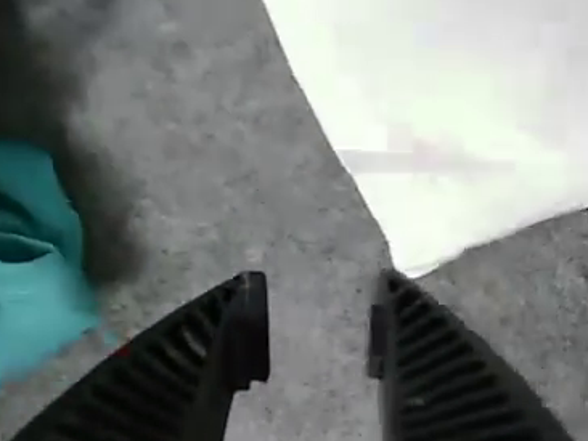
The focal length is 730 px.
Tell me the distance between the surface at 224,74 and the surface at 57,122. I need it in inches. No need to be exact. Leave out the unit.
2
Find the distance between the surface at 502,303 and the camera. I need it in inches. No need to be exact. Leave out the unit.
8
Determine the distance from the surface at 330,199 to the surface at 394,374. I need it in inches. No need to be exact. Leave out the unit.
4
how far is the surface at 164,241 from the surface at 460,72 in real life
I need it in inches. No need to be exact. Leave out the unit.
4
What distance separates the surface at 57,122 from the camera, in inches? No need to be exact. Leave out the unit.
9
